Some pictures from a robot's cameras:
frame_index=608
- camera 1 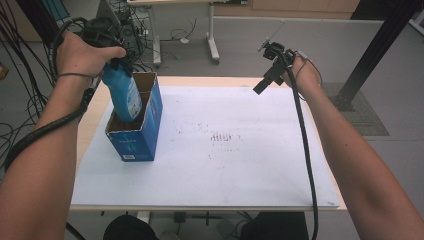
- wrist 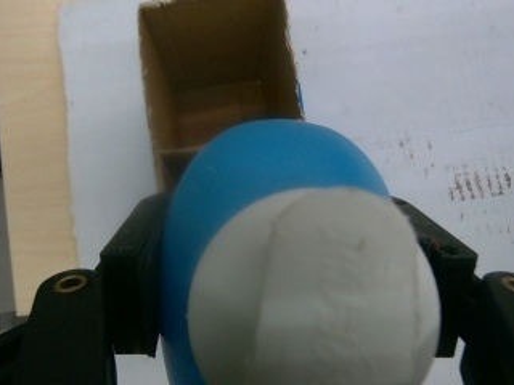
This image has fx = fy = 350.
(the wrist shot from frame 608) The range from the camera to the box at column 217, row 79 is 366 mm.
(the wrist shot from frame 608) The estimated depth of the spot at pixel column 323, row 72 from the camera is 398 mm.
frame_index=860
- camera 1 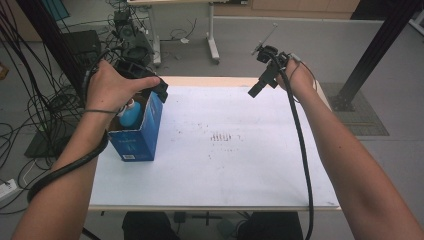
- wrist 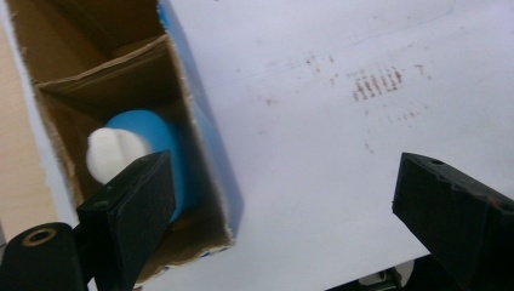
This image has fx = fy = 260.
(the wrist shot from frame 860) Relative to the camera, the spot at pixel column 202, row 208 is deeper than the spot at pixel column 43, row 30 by 121 mm.
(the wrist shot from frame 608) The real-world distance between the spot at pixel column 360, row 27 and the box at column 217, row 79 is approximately 178 mm.
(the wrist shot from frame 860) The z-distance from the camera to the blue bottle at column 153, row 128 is 182 mm.
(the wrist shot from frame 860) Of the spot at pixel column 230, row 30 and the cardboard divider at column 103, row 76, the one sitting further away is the spot at pixel column 230, row 30.
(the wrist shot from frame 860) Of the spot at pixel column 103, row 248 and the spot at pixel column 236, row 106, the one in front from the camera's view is the spot at pixel column 103, row 248.
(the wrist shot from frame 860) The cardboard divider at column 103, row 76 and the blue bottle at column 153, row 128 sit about 58 mm from each other.
